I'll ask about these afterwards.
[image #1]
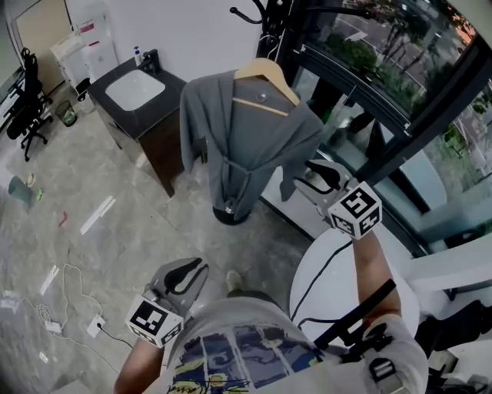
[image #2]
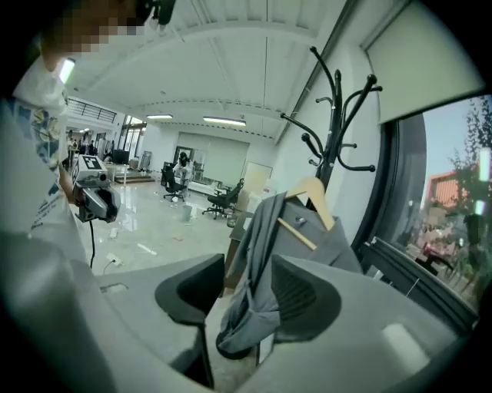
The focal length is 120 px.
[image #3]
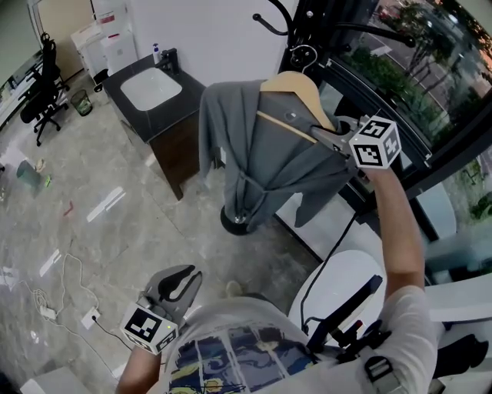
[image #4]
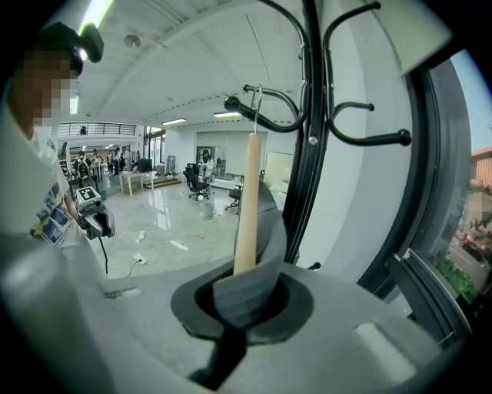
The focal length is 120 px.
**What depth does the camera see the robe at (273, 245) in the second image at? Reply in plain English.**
1.2 ft or so.

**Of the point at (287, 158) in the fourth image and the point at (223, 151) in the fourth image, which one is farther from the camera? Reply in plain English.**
The point at (223, 151) in the fourth image lies farther out.

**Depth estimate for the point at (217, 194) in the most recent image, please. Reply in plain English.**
I'd say 13.9 ft.

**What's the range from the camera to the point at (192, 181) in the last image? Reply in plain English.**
I'd estimate 10.7 ft.

